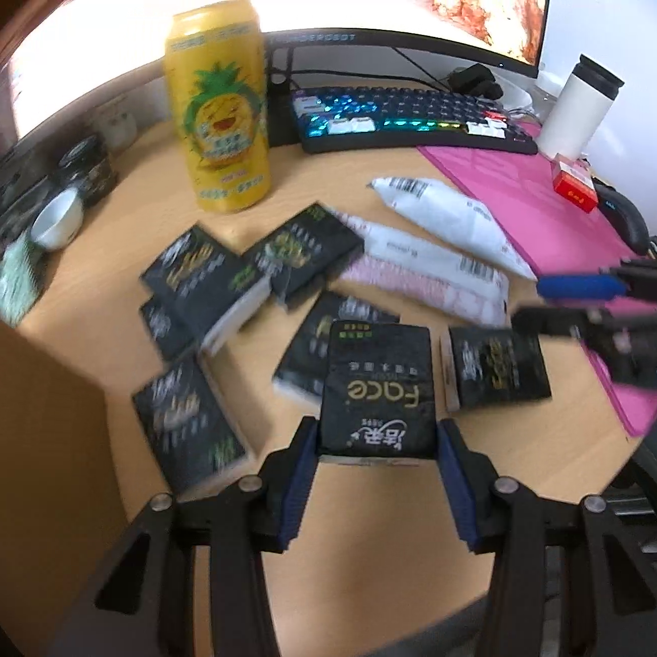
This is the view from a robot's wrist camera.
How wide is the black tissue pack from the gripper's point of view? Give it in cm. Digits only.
4.4
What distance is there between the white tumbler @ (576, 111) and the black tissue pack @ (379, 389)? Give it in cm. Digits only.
41.8
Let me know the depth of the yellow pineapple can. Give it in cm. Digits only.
12.6
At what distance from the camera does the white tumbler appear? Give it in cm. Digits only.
24.7
